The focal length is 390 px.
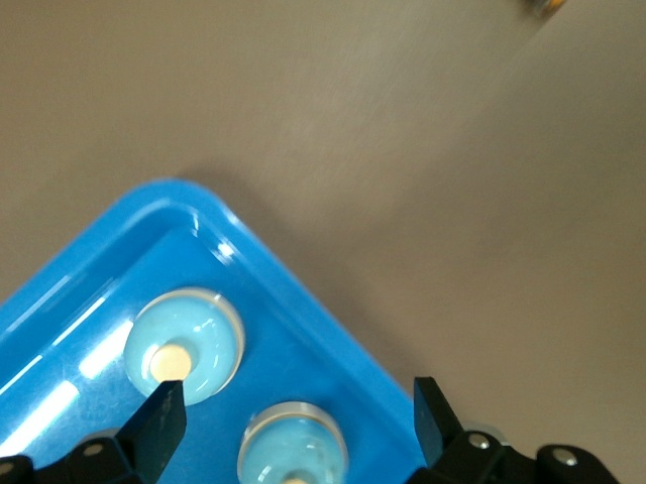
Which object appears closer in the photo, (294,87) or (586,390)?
(294,87)

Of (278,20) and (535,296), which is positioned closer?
(278,20)

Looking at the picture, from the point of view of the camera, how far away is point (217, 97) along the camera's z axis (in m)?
0.231

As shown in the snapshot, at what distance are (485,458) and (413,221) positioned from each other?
0.164 meters

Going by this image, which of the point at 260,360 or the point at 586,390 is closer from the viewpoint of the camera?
the point at 260,360

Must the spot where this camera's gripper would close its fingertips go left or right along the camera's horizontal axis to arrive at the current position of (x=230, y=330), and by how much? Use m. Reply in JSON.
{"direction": "left", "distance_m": 0.042}

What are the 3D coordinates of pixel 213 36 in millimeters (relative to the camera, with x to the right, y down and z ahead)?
(-66, -123, 230)

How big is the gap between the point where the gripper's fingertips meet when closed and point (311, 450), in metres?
0.072

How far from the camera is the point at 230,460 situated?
0.780 feet

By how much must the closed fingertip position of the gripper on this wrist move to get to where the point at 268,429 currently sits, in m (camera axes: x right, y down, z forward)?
(-0.021, 0.045, 0.055)

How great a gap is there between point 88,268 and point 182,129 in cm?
9.4

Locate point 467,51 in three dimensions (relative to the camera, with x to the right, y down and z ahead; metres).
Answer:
(0.091, -0.122, 0.246)

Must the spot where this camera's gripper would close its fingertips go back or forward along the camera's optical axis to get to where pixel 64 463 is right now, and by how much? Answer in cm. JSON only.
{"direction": "back", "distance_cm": 6.4}

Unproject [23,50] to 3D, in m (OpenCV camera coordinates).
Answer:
(-0.170, -0.109, 0.219)

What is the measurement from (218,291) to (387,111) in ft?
0.496

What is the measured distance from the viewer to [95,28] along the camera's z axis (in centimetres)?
22.3

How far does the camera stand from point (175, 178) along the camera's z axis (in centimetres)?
23.0

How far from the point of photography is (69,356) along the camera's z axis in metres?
0.223

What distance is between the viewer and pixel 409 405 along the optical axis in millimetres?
216

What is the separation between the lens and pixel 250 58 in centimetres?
23.3

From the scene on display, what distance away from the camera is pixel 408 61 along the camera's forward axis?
0.242m

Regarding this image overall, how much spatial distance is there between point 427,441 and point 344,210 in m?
0.143

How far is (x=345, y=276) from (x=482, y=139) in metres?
0.124

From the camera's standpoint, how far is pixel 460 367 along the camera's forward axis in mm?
252

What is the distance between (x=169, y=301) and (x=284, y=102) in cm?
13.3
